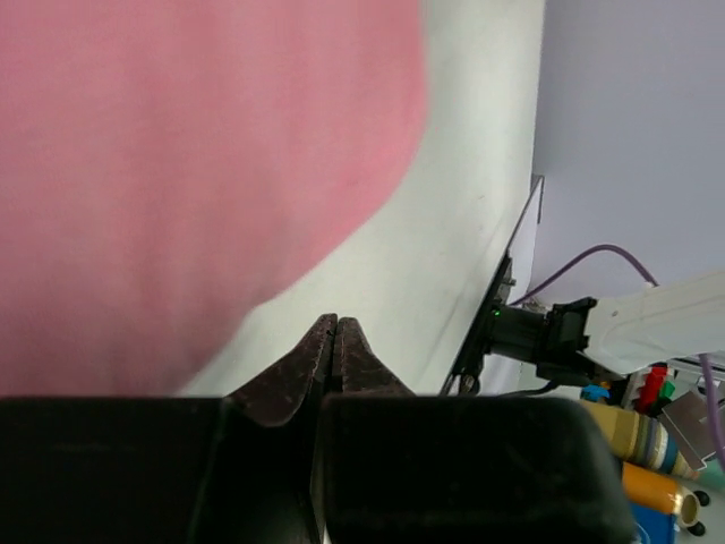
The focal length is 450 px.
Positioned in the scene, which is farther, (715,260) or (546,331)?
(715,260)

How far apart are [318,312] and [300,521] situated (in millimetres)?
133

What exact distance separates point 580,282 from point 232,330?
78.6 cm

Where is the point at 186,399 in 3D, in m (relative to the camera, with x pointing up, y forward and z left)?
(-0.010, 0.036, 0.014)

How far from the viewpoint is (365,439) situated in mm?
33

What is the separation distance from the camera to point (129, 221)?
0.372 feet

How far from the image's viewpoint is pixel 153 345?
128mm

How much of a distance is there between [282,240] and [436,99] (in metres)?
0.16

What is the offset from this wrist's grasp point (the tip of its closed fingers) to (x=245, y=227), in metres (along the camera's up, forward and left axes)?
(0.033, 0.001, 0.031)

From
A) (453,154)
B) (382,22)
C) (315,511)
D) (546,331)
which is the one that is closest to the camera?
(315,511)

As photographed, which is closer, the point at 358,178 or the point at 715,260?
the point at 358,178

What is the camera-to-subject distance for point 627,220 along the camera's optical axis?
67.8cm

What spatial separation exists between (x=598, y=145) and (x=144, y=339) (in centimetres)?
67.1

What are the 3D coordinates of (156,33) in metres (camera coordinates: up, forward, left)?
(0.060, 0.109, 0.049)

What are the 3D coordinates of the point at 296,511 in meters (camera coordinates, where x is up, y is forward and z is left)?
(-0.037, 0.069, 0.009)

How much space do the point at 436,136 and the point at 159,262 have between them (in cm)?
21.0

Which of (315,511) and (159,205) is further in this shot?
(159,205)

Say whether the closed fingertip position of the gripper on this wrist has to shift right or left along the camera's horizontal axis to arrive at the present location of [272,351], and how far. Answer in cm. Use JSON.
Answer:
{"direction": "left", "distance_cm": 2.8}

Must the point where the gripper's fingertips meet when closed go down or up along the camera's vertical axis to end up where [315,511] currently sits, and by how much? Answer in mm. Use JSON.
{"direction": "down", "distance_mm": 24}

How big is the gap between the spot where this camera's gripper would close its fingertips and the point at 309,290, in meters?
0.05

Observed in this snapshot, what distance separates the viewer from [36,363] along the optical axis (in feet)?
0.33

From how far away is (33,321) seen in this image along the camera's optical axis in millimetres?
98

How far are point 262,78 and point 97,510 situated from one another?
0.14 metres

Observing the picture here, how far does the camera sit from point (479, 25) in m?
0.31

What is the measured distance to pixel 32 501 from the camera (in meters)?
0.03

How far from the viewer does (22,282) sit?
0.10m

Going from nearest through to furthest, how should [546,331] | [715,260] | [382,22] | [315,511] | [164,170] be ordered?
1. [315,511]
2. [164,170]
3. [382,22]
4. [546,331]
5. [715,260]
